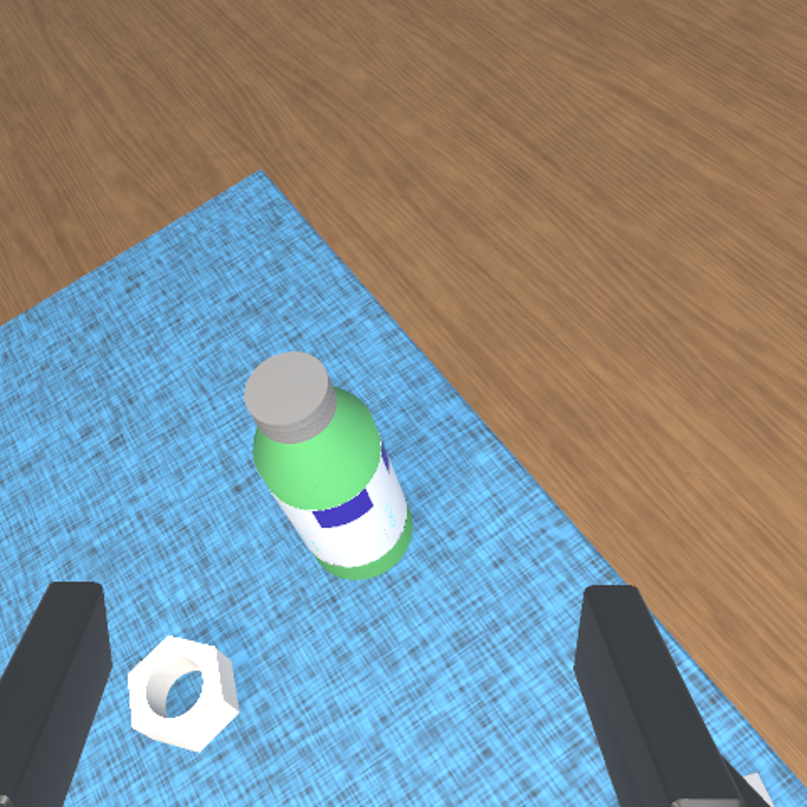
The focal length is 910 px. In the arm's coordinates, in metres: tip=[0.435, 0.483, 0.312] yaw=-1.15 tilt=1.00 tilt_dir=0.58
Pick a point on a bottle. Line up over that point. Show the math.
Bottle: at (327, 466)
Spot straight below the gripper: below the image
Offset right in the image ≈ -0.044 m
Offset up in the image ≈ 0.113 m
Image right, in the arm's axes = (cos(yaw), sin(yaw)) = (cos(-1.15), sin(-1.15)) = (0.408, -0.913)
Image up, in the arm's axes = (-sin(yaw), cos(yaw)) = (0.913, 0.408)
Move = offset right * image right + offset up * image up = -0.044 * (0.408, -0.913) + 0.113 * (0.913, 0.408) = (0.085, 0.086) m
New position = tip + move = (0.435, 0.483) + (0.085, 0.086) = (0.520, 0.569) m
Length of the move = sqrt(0.085^2 + 0.086^2) = 0.121 m
Lined up before the move (within 0.02 m)? 0.121 >= 0.02, so no
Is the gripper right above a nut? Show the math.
Nut: at (160, 681)
Spot straight below the gripper: below the image
Offset right in the image ≈ -0.135 m
Offset up in the image ≈ 0.065 m
Image right, in the arm's axes = (cos(yaw), sin(yaw)) = (cos(-1.15), sin(-1.15)) = (0.408, -0.913)
Image up, in the arm's axes = (-sin(yaw), cos(yaw)) = (0.913, 0.408)
Move = offset right * image right + offset up * image up = -0.135 * (0.408, -0.913) + 0.065 * (0.913, 0.408) = (0.004, 0.150) m
New position = tip + move = (0.435, 0.483) + (0.004, 0.150) = (0.439, 0.633) m
Length of the move = sqrt(0.004^2 + 0.150^2) = 0.150 m
Lined up (within 0.02 m)? 0.150 >= 0.02, so no
